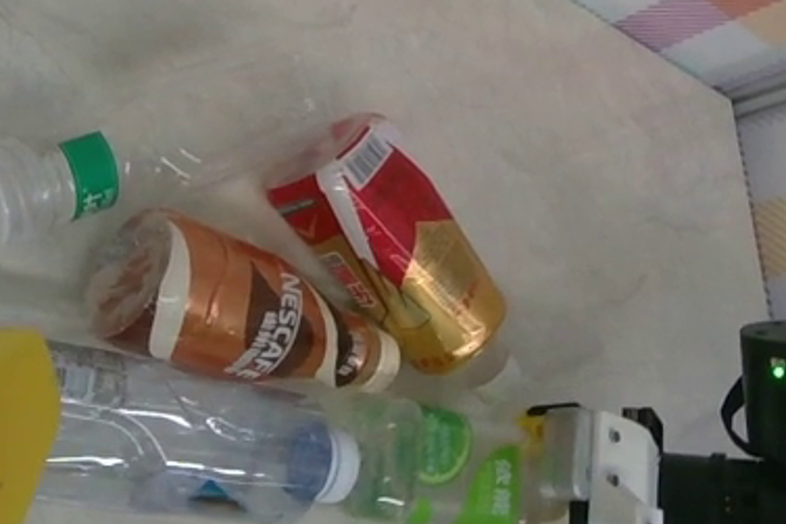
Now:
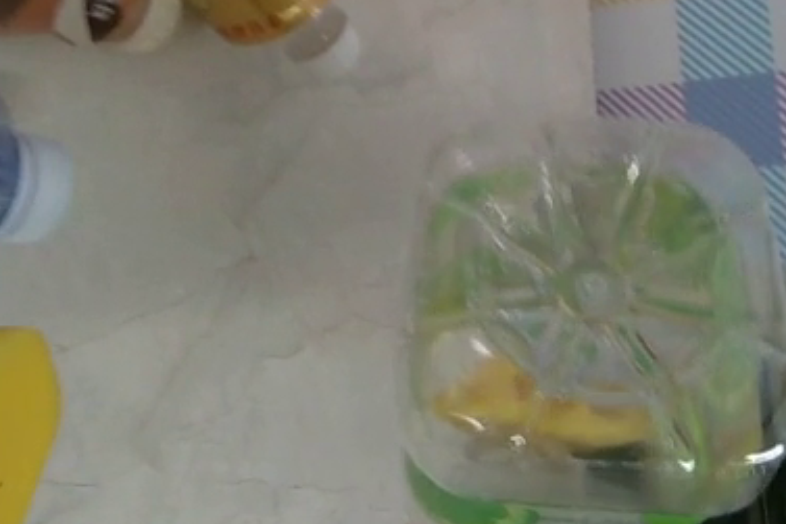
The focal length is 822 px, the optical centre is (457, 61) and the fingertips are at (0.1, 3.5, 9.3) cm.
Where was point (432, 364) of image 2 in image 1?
out of view
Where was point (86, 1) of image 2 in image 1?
[337, 363]
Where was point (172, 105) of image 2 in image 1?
[390, 425]
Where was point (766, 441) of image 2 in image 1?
out of view
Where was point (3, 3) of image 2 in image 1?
[288, 366]
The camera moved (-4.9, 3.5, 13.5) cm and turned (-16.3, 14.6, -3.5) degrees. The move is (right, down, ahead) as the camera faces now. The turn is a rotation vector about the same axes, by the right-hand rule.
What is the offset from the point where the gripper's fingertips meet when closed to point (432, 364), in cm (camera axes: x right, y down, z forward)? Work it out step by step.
In image 1: out of view, so can't triangulate
Depth: about 12.8 cm
Right of the camera = (x - centre x) * depth / focal length = (432 - 457) * 12.8 / 822 = -0.4 cm
Down from the camera = (y - centre y) * depth / focal length = (364 - 61) * 12.8 / 822 = 4.7 cm
Offset = (right, down, depth) - fingertips = (-0.4, 4.7, 12.8) - (0.1, 3.5, 9.3) = (-0.5, 1.2, 3.5) cm
Between the fingers? no
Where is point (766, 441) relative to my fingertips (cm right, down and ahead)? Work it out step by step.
In image 1: out of view, so can't triangulate
Depth: about 12.5 cm
Right of the camera = (x - centre x) * depth / focal length = (766 - 457) * 12.5 / 822 = 4.7 cm
Down from the camera = (y - centre y) * depth / focal length = (441 - 61) * 12.5 / 822 = 5.8 cm
Offset = (right, down, depth) - fingertips = (4.7, 5.8, 12.5) - (0.1, 3.5, 9.3) = (4.6, 2.3, 3.2) cm
Between the fingers? no
